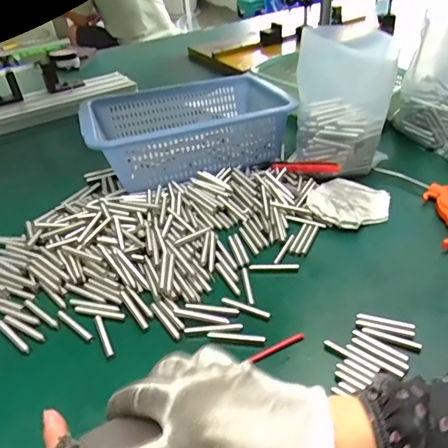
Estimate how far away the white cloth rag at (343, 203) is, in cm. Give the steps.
Endpoints: (308, 193), (388, 217)
True span ≈ 11.7 cm
Span in pixels = √((388 − 308)² + (217 − 193)²) = 84 px
Focal length ≈ 430 px
Distance from the camera = focal length × true span ÷ span in pixels = 430 × 11.7 ÷ 84 = 59.9 cm
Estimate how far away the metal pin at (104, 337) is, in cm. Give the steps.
Endpoints: (96, 315), (111, 358)
True span ≈ 4.6 cm
Span in pixels = √((111 − 96)² + (358 − 315)²) = 46 px
Distance from the camera = focal length × true span ÷ span in pixels = 430 × 4.6 ÷ 46 = 43.0 cm
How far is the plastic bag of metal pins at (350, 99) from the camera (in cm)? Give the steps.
Endpoints: (362, 23), (339, 174)
True span ≈ 22.2 cm
Span in pixels = √((362 − 339)² + (174 − 23)²) = 153 px
Distance from the camera = focal length × true span ÷ span in pixels = 430 × 22.2 ÷ 153 = 62.4 cm
